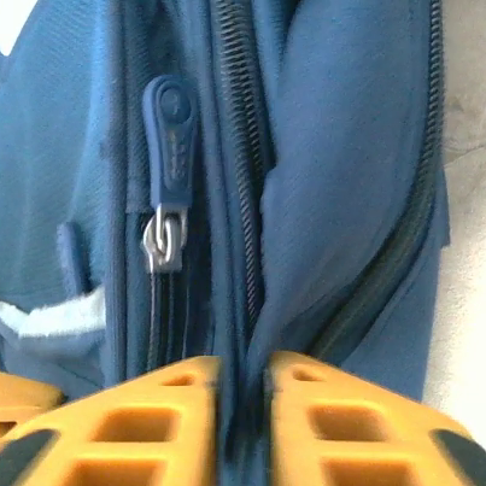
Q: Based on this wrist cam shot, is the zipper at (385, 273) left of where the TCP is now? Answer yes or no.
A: no
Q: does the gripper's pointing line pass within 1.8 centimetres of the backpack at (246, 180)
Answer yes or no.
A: no
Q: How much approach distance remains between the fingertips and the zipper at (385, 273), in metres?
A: ~0.031 metres
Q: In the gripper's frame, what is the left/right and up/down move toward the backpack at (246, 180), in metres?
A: left 0.001 metres, then up 0.035 metres
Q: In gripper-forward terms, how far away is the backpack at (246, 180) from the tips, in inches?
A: ~0.8 inches
